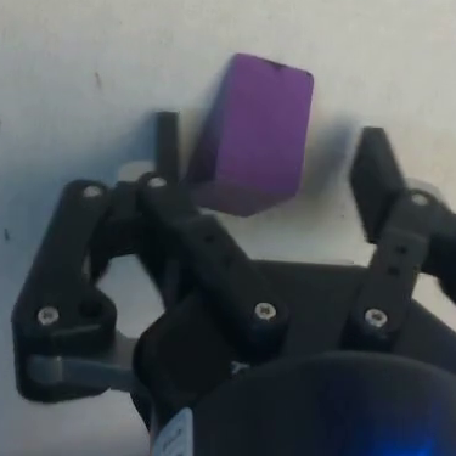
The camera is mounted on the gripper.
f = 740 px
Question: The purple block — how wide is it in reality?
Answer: 33 mm

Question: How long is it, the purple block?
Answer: 53 mm

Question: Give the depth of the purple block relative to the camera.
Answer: 224 mm

